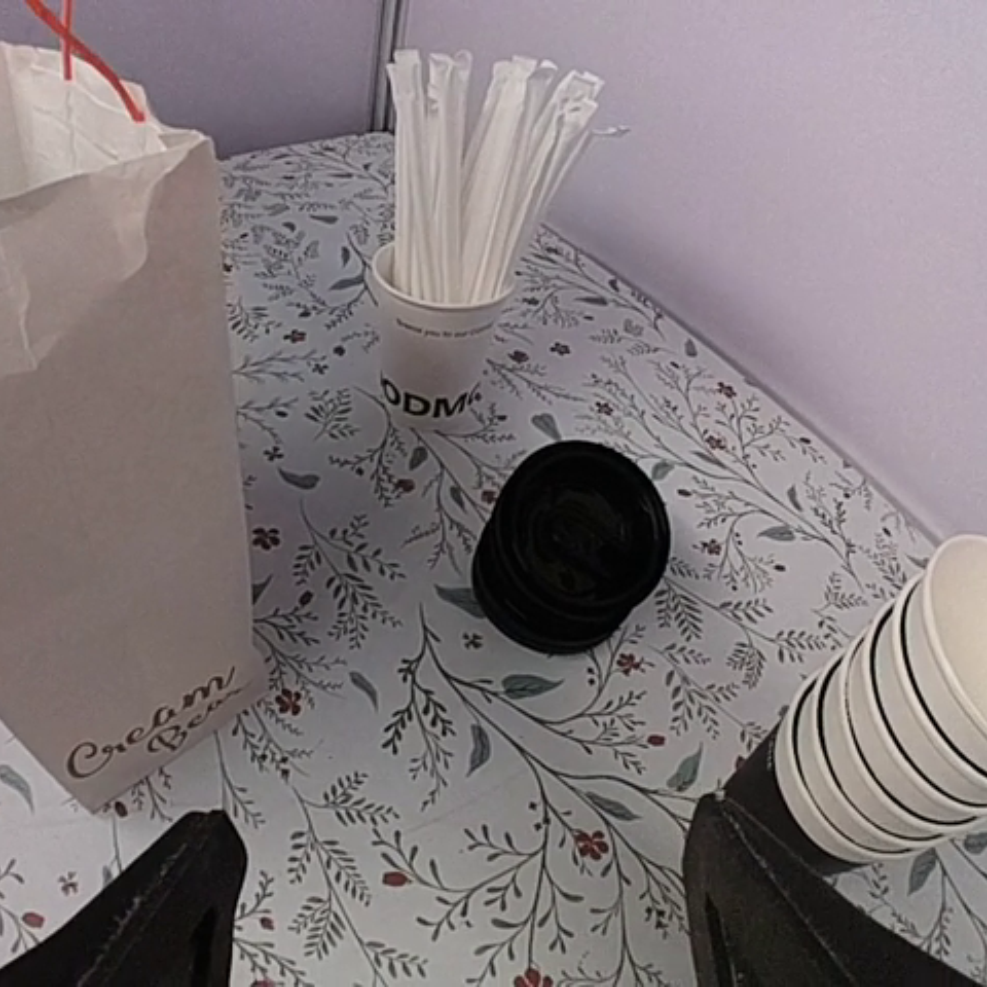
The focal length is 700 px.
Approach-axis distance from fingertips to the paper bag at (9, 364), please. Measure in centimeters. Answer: ~7.2 cm.
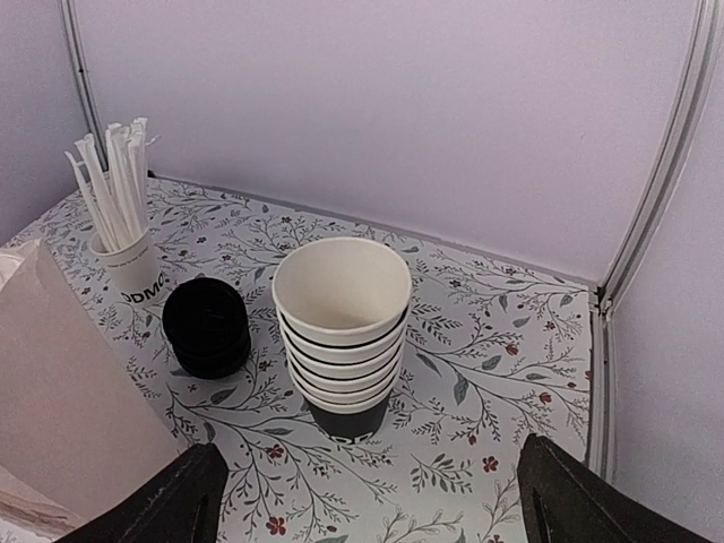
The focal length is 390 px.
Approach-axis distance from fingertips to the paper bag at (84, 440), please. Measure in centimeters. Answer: ~4.8 cm.
